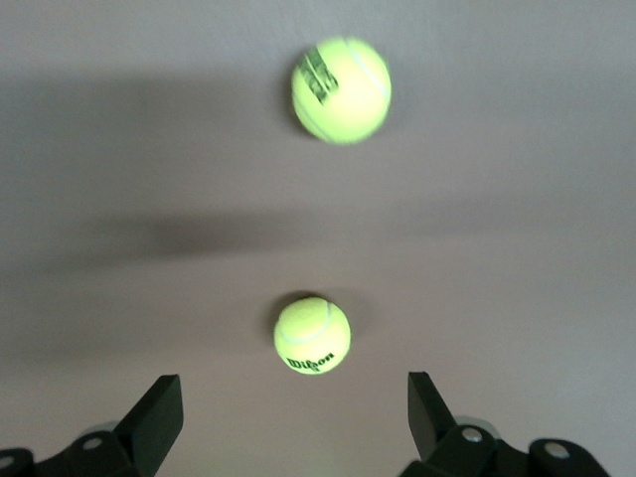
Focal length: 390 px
Question: What's the range from the camera to the spot at pixel (61, 331)?
[A] 344 mm
[B] 730 mm
Answer: [A] 344 mm

Question: What's the range from the camera to the spot at pixel (386, 84)?
[A] 171 mm
[B] 255 mm
Answer: [B] 255 mm

Question: What's the range from the camera to the spot at pixel (348, 17)?
[A] 274 mm
[B] 177 mm
Answer: [A] 274 mm

Question: What's the range from the camera to the spot at pixel (580, 40)?
[A] 599 mm
[B] 155 mm
[C] 305 mm
Answer: [C] 305 mm

Question: What's the range from the camera to the spot at pixel (460, 435)?
[A] 104 mm
[B] 166 mm
Answer: [A] 104 mm

